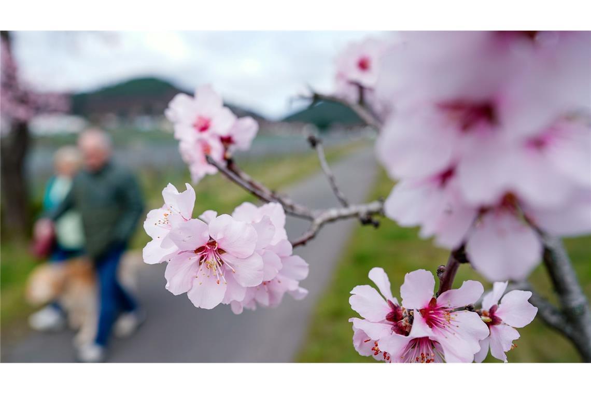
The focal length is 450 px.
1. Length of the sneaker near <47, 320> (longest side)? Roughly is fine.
approximately 1 ft
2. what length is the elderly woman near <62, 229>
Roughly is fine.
approximately 5 ft
